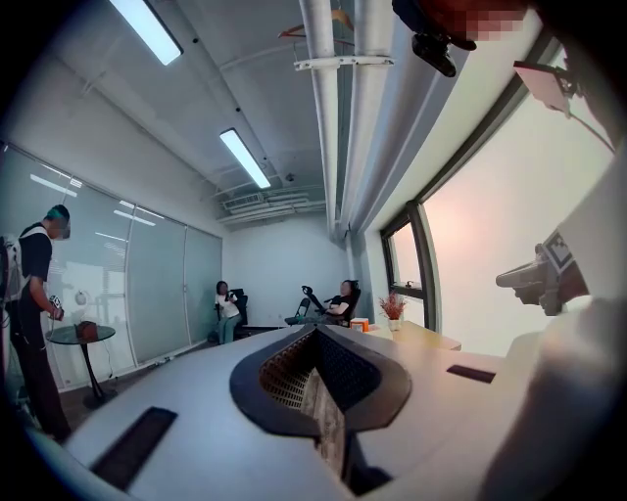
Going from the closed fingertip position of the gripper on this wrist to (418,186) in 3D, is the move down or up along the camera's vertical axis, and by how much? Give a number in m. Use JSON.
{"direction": "up", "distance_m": 0.596}

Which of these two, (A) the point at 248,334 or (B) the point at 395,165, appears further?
(A) the point at 248,334

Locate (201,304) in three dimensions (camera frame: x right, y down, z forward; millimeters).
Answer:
(-2293, 1075, 2545)

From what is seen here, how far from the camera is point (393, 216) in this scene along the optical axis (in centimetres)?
164.4

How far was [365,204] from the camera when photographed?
1.798 metres

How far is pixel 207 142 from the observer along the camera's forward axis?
180.3 centimetres

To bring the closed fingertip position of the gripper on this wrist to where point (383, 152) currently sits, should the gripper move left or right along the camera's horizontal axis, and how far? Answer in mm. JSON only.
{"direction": "right", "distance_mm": 528}

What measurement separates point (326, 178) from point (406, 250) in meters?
1.250

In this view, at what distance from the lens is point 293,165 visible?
2526 mm

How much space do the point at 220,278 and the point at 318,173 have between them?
3.290 metres

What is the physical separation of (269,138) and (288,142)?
0.974ft

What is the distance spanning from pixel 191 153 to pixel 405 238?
3.634 m

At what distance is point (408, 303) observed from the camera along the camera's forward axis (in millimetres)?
1658

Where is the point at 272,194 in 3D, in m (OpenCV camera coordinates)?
(-0.896, -1.321, 3.143)

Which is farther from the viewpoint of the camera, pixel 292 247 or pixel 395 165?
pixel 292 247

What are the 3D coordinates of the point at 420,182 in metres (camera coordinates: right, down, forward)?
(0.837, -0.547, 0.937)

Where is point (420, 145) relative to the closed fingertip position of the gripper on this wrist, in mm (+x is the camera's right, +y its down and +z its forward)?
(578, -639, 483)

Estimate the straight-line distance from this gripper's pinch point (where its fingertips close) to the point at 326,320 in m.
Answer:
2.021

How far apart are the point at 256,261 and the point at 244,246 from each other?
1.750 ft

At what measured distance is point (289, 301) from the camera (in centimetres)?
325.4

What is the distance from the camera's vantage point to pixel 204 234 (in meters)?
2.866

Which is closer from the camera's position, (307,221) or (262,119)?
(262,119)

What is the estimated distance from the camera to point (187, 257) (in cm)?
238.4

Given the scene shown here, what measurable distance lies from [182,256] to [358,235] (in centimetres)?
340.4

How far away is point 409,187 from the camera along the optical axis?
101.1 cm

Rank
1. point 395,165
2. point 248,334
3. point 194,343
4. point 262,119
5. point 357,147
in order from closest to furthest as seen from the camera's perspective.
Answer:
point 357,147 < point 395,165 < point 262,119 < point 194,343 < point 248,334

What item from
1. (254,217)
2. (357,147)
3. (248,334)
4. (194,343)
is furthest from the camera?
(254,217)
